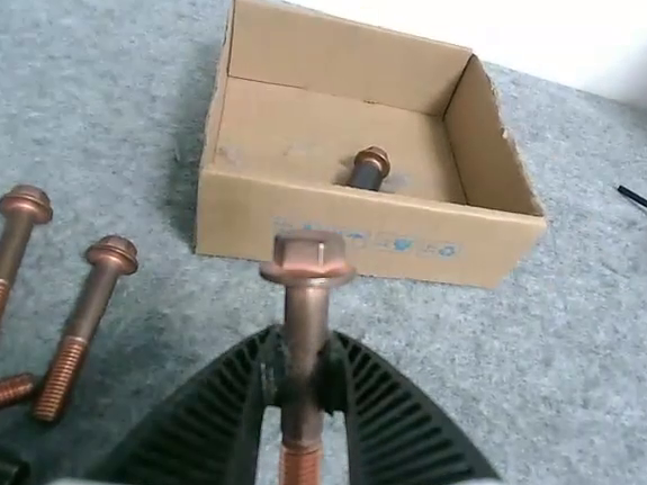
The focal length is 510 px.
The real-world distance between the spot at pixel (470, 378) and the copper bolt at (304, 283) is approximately 14.0 cm.
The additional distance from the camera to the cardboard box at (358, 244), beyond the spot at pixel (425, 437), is 13.7 cm.
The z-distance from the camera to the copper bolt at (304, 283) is 11.0 cm.
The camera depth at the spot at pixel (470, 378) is 22.1 cm.
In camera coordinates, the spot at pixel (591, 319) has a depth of 26.1 cm.
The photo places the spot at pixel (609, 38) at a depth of 40.8 cm.
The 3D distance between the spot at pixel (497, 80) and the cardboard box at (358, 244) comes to 25.9 cm.
